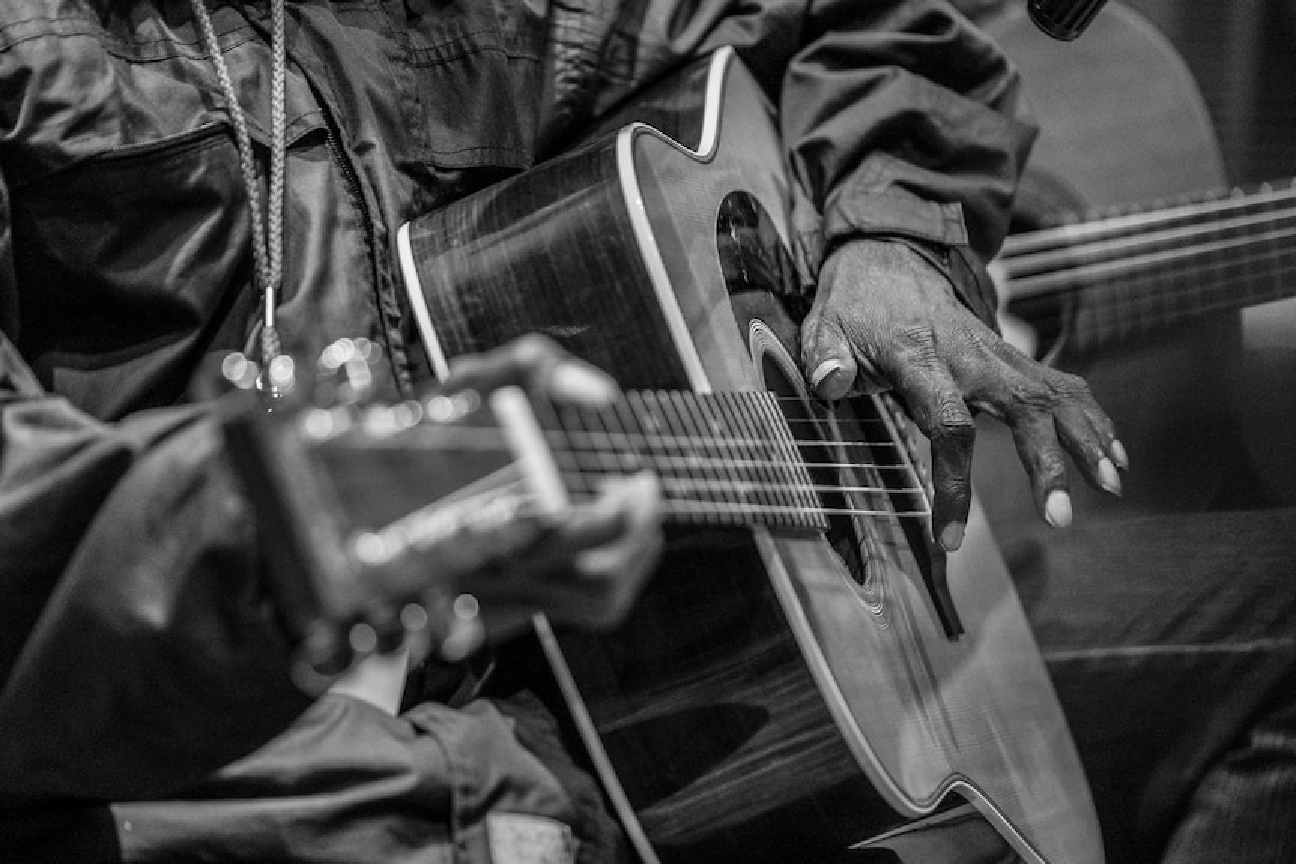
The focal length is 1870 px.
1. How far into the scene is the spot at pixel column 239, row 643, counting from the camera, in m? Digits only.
0.614
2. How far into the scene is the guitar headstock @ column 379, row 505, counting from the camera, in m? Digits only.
0.585
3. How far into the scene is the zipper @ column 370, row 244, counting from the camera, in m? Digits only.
0.852
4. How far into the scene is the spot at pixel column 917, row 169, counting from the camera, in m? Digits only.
0.976
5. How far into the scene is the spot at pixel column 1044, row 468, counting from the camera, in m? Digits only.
0.844
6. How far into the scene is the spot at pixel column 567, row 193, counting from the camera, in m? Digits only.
0.807
